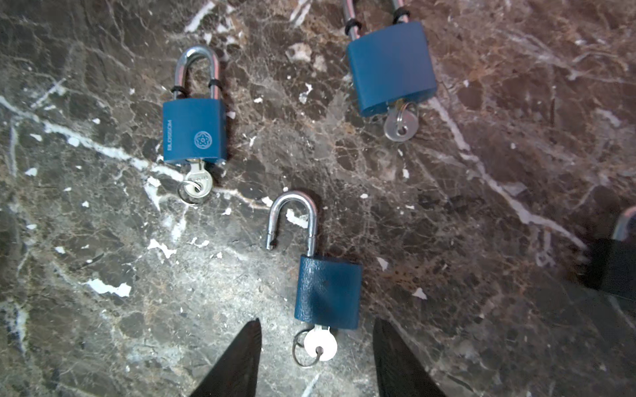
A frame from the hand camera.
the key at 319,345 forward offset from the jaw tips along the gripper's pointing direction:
2.2 centimetres
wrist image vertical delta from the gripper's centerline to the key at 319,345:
down: 4.2 centimetres
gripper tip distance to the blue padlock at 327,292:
3.3 centimetres
